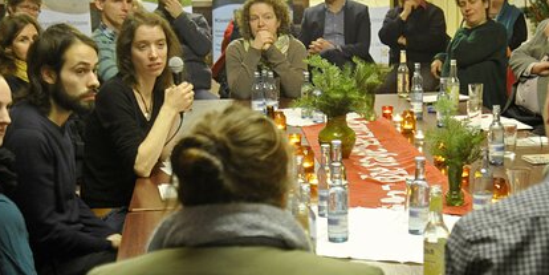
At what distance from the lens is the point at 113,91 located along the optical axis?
3.33m

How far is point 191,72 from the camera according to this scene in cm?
597

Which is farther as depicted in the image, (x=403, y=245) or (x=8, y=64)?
(x=8, y=64)

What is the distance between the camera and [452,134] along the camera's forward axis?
2454 mm

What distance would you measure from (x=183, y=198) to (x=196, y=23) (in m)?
5.21

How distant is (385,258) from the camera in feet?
6.75

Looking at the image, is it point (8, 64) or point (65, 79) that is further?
point (8, 64)

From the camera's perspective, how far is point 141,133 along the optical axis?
128 inches

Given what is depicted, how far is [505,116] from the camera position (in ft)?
15.2

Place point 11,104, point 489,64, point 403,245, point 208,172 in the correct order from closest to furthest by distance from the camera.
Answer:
point 208,172
point 403,245
point 11,104
point 489,64

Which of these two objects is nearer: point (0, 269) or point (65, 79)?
point (0, 269)

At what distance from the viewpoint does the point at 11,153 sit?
239 cm

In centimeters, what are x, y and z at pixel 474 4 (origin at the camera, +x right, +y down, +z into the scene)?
(126, -84, 504)

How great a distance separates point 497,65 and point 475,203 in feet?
9.44

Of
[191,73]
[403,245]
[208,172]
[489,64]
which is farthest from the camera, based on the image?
[191,73]

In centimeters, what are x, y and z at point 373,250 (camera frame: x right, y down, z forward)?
(26, 30, 211)

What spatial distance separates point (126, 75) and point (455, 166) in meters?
1.58

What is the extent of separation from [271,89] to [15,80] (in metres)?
1.32

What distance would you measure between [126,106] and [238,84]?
1.56 m

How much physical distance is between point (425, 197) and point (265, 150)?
3.17ft

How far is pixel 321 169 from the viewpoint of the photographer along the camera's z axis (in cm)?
263

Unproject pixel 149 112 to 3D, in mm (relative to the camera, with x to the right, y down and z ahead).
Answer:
(-542, -109, 3495)

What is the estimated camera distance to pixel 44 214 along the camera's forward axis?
260 cm
